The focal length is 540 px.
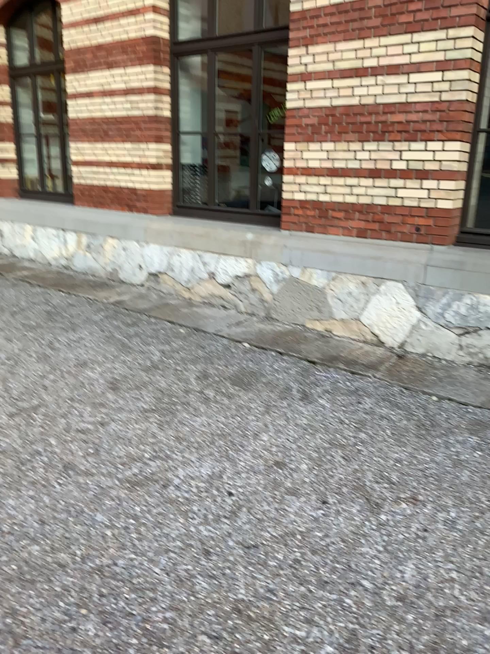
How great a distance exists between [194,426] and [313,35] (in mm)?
3414

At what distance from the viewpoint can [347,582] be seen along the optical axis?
2.07 metres

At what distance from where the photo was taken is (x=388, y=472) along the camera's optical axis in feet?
9.13

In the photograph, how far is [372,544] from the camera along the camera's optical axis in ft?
7.45

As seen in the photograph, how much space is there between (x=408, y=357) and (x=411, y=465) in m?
1.51

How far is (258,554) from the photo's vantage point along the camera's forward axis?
7.22 ft

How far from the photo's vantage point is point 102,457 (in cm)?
285

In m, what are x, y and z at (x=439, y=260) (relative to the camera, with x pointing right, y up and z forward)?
(1.50, 0.46, 4.16)

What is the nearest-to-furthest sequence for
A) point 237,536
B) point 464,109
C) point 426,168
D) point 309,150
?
1. point 237,536
2. point 464,109
3. point 426,168
4. point 309,150

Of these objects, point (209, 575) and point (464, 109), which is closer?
point (209, 575)

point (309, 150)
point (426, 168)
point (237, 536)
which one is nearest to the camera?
point (237, 536)

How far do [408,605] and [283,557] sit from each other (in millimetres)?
497

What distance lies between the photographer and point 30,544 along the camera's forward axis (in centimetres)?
222

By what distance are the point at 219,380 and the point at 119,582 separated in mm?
1917

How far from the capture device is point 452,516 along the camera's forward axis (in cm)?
247

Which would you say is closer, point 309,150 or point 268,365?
point 268,365

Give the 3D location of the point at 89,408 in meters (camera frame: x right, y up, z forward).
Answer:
(-0.96, -0.55, 3.37)

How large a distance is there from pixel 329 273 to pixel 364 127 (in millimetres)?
1233

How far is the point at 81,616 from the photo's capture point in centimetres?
189

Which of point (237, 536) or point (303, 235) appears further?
point (303, 235)

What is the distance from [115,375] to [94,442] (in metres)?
0.92

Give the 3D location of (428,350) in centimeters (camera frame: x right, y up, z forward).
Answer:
(148, -24, 434)

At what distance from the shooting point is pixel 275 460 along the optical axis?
2.86m
